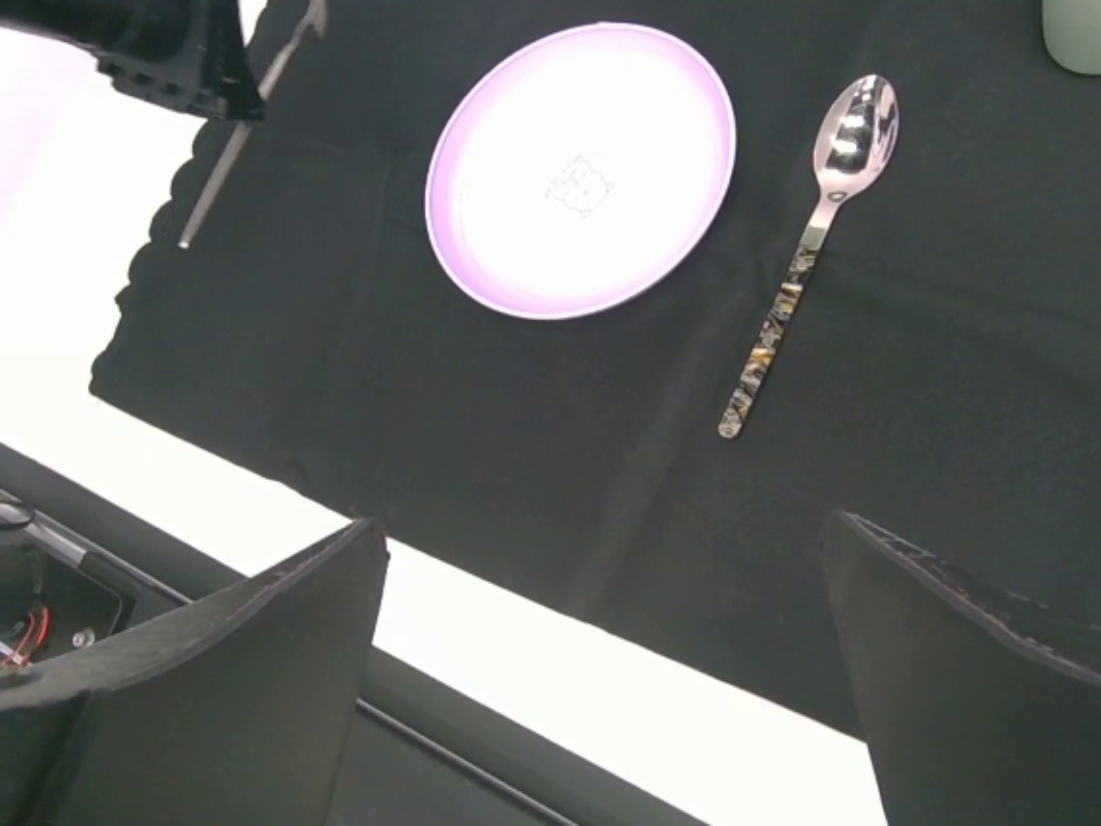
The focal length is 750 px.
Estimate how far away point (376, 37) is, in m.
0.568
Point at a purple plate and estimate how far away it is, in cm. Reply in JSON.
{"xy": [582, 164], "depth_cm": 47.6}
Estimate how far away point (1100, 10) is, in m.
0.351
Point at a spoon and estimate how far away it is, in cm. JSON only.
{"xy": [857, 137], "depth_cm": 40.7}
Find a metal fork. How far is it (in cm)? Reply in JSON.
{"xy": [312, 20], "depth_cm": 59.5}
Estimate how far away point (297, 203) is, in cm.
55.4
